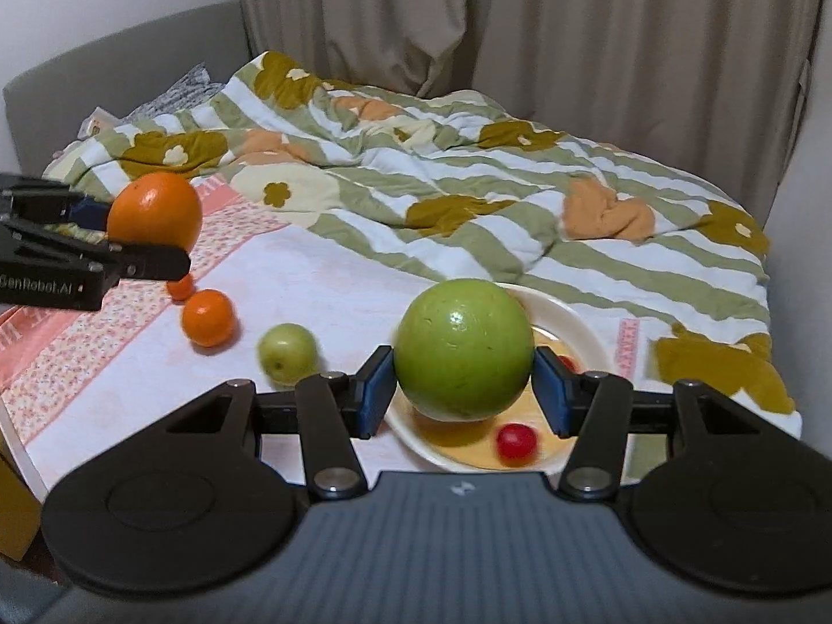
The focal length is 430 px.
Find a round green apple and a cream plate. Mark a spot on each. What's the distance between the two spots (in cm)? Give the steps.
Round green apple: at (463, 347), depth: about 12.2 cm
Cream plate: at (575, 321), depth: about 38.9 cm
Difference in the image plane: about 11.3 cm
Depth difference = 38.9 - 12.2 = 26.7 cm
Straight-line distance = sqrt(difference in the image plane^2 + depth difference^2) = sqrt(11.3^2 + 26.7^2) = 29.0 cm
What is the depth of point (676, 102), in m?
1.198
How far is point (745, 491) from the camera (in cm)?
4.6
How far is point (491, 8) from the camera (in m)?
1.236
